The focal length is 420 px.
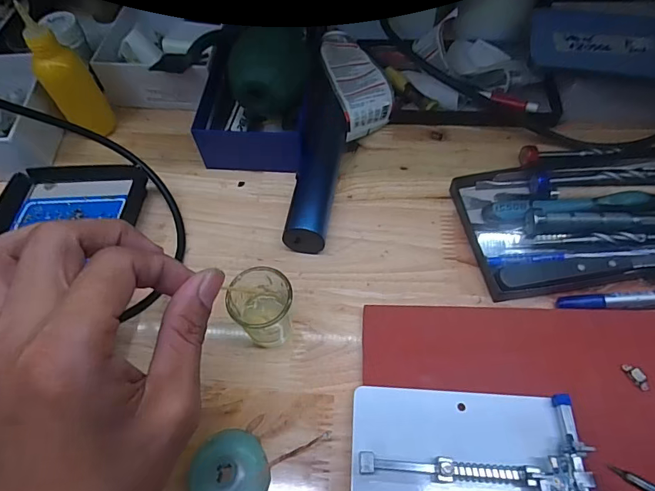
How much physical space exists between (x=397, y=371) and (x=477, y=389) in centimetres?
4.7

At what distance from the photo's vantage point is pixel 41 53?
1.000 feet

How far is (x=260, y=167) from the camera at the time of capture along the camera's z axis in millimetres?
353

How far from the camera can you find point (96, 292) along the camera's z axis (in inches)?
6.07

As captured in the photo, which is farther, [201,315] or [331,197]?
[331,197]

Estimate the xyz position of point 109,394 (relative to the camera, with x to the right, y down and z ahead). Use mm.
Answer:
(-76, 52, 148)

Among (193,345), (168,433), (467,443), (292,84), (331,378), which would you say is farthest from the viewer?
(292,84)

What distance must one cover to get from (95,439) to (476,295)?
0.23 meters

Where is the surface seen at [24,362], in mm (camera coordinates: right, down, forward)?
(-97, 37, 135)

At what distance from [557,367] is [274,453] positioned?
0.569 feet

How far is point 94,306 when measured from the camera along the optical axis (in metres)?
0.15

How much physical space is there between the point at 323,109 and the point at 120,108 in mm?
193

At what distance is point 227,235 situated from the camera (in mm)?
315

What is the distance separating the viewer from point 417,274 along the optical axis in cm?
29.4

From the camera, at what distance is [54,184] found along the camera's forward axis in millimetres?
328

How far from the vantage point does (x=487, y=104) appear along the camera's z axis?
0.36m

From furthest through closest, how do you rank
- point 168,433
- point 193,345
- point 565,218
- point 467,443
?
point 565,218
point 467,443
point 193,345
point 168,433

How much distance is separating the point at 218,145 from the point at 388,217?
14.6 cm

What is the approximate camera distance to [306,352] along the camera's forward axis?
10.53 inches

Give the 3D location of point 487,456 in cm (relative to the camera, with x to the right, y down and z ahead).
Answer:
(8.4, 11.1, 22.3)

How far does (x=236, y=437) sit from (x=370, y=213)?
0.18 metres

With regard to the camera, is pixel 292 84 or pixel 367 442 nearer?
pixel 367 442

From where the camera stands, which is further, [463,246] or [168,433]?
[463,246]
